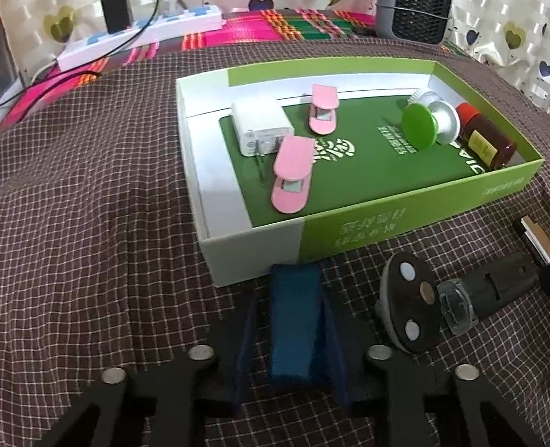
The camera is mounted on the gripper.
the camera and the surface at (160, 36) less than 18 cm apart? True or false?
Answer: false
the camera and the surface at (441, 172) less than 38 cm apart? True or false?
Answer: true
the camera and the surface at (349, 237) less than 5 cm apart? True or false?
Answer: false
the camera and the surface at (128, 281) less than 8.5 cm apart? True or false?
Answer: false
